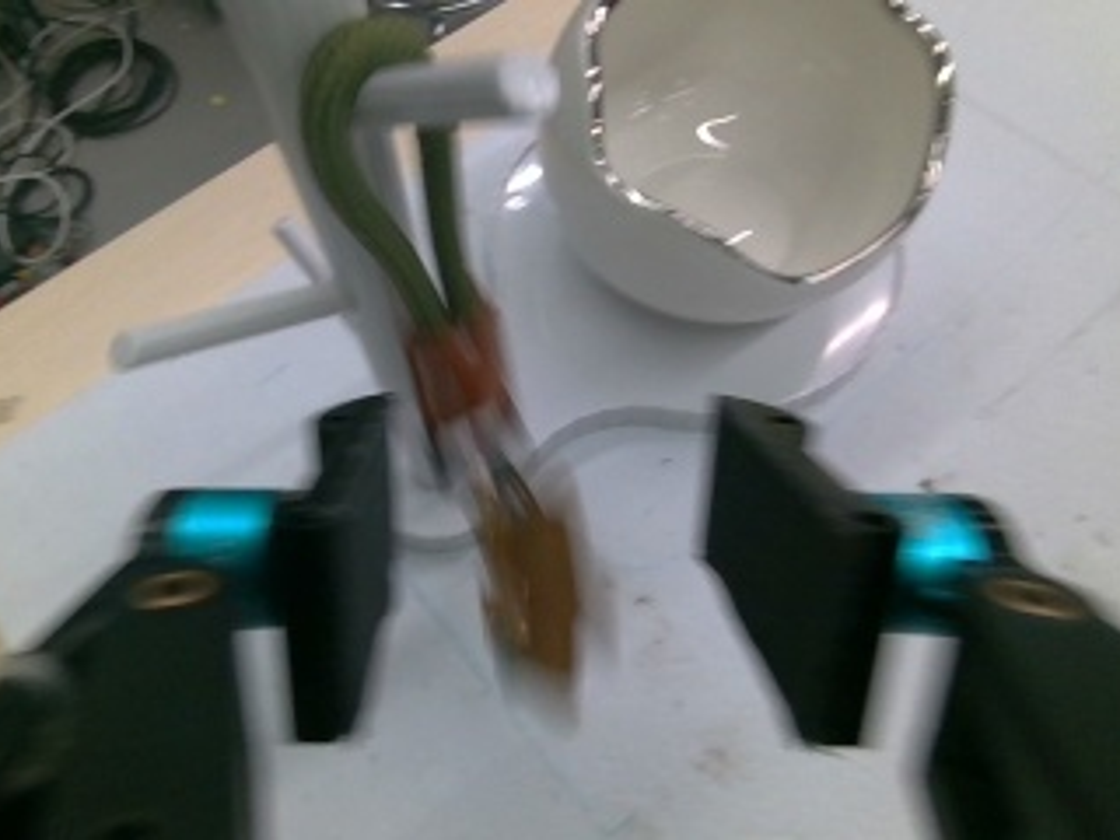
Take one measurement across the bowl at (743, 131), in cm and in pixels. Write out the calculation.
True size ≈ 13.1 cm
Opposite edges: (544, 161), (943, 161)
Apparent size = 943 − 544 = 399 px
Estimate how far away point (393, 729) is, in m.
0.255
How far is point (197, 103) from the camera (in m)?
1.277
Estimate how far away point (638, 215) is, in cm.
23.0
